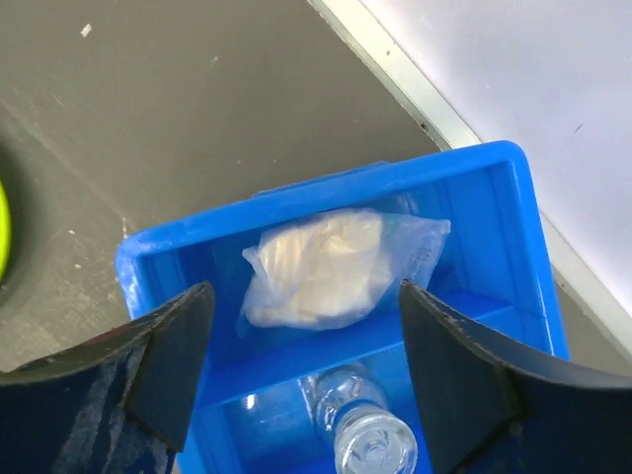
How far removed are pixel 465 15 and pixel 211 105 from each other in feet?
0.56

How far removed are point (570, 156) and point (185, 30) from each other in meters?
0.26

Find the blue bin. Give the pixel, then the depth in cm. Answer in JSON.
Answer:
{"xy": [474, 227], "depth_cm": 23.6}

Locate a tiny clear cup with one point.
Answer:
(373,442)

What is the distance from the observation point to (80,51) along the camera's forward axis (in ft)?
0.75

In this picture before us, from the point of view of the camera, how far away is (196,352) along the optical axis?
0.386 feet

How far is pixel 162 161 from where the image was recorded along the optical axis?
0.787ft

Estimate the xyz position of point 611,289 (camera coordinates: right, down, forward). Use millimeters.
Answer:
(236, 39, 305)

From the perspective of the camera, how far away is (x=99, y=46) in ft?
0.76

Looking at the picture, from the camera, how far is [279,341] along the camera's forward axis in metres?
0.25

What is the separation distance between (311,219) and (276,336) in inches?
3.69

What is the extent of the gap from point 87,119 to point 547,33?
0.927 feet

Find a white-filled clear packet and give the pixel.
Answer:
(331, 267)

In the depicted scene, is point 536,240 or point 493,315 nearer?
point 536,240

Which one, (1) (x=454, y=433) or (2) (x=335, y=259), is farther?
(2) (x=335, y=259)

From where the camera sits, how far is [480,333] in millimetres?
98

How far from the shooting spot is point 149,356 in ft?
0.28

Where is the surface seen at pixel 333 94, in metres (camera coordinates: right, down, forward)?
(0.012, -0.097, 0.257)

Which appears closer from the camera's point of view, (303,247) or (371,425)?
(371,425)

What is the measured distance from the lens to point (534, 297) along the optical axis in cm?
19.9
